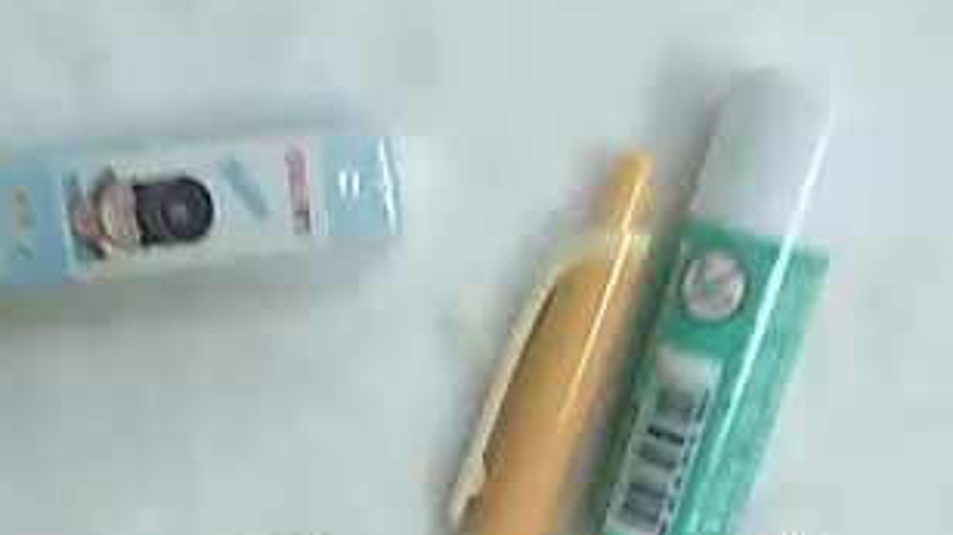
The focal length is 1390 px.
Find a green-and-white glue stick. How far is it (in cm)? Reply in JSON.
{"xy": [741, 286], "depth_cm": 20.5}
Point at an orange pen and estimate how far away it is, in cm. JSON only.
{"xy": [549, 385], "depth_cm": 21.0}
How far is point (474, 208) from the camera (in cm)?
20.5
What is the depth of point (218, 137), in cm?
20.6
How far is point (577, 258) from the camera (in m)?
0.208
